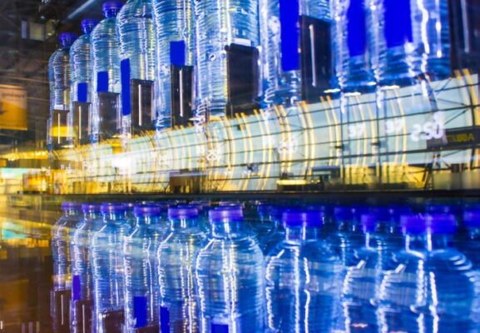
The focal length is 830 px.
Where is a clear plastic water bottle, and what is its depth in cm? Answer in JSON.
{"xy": [63, 264], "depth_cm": 193.5}
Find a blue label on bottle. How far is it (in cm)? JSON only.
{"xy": [126, 86], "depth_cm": 160.1}
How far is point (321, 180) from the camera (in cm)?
107.1
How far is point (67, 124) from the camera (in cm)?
198.1
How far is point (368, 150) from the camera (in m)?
1.038
